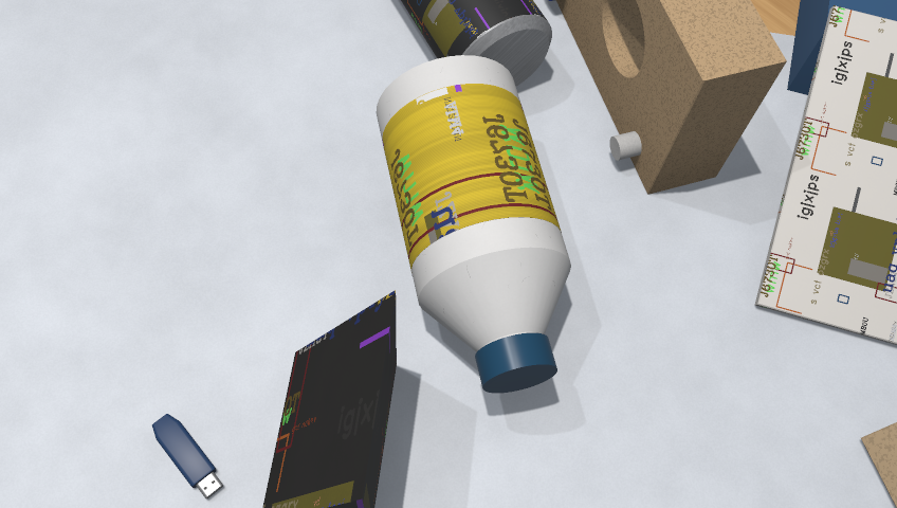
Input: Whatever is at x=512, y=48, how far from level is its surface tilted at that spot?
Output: 90 degrees.
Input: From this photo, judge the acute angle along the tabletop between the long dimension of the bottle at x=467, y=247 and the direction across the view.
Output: 77 degrees.
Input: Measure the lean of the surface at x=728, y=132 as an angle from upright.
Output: 0 degrees.
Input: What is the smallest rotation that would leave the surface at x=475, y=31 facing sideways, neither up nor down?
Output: 56 degrees.
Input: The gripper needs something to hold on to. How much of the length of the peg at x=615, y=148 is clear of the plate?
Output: 0.4 in.
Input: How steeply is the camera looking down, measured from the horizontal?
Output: 63 degrees.
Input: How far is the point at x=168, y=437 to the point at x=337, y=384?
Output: 3.2 in.
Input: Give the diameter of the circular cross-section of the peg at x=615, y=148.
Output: 0.5 in.
